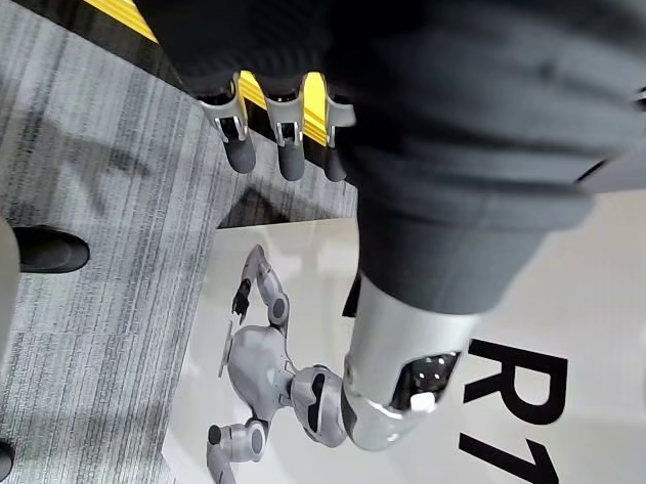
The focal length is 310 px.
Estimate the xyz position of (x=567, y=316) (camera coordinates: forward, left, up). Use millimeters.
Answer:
(194, -158, -48)

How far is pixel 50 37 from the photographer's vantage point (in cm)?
49.8

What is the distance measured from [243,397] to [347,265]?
240 millimetres

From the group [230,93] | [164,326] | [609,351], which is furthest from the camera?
[164,326]

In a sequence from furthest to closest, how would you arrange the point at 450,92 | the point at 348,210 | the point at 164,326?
1. the point at 348,210
2. the point at 164,326
3. the point at 450,92

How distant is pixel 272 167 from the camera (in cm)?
75.3

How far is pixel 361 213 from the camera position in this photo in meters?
0.071

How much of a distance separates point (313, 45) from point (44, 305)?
60.8 centimetres

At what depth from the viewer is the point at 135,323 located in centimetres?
55.4

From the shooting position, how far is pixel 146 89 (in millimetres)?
585

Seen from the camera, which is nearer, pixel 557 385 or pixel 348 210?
pixel 557 385

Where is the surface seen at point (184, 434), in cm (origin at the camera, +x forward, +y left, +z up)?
(51.9, 23.3, -32.5)

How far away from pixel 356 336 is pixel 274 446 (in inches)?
12.82

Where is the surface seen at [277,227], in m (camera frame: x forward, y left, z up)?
(0.474, 0.068, 0.022)

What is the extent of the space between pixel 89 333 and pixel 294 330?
0.375m

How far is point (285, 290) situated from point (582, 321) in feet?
1.021

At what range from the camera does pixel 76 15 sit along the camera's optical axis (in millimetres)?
518

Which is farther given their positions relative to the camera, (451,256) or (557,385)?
(557,385)

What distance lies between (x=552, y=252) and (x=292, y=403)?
0.296m

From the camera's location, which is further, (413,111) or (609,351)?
(609,351)

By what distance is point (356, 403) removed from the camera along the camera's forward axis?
0.111 metres

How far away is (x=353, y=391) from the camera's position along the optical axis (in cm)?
11.0

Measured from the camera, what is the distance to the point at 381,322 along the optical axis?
0.088 m
